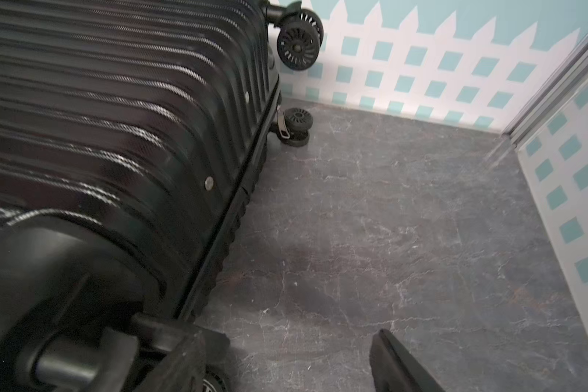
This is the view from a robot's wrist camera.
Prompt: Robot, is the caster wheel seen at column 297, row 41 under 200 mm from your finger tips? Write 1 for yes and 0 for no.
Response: 0

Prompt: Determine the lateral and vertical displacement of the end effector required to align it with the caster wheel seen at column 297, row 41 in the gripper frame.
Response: right: 9 mm, then up: 136 mm

